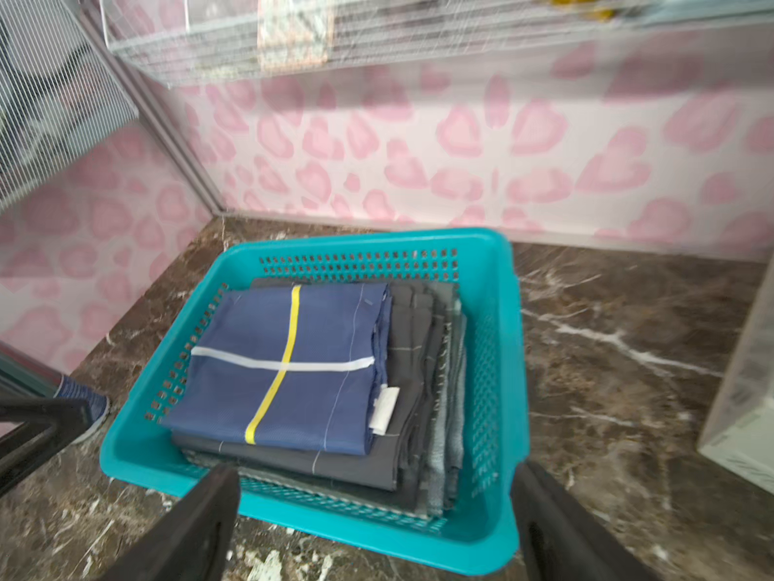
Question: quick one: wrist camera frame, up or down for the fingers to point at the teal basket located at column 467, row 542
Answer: down

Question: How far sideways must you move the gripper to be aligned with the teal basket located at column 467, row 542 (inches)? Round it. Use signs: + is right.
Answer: +2

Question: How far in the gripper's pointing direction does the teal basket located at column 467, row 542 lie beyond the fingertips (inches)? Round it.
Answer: 2

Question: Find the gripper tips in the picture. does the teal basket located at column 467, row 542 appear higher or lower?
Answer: lower

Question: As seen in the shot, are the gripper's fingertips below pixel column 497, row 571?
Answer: no

